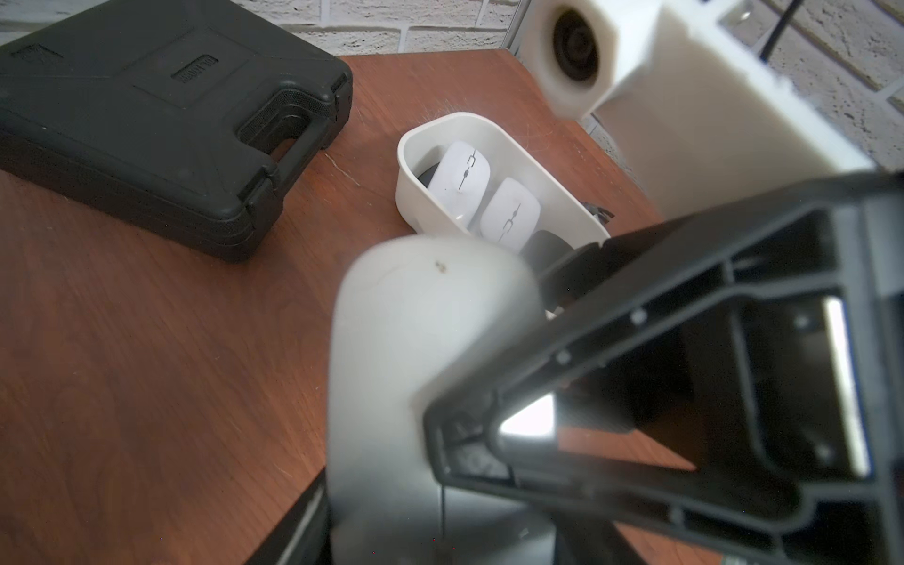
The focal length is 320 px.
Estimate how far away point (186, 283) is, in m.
0.248
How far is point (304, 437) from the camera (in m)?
0.228
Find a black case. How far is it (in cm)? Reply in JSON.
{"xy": [155, 97], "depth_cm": 23.6}
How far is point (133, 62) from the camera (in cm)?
24.3
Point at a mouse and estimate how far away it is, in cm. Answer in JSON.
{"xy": [459, 181], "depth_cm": 33.1}
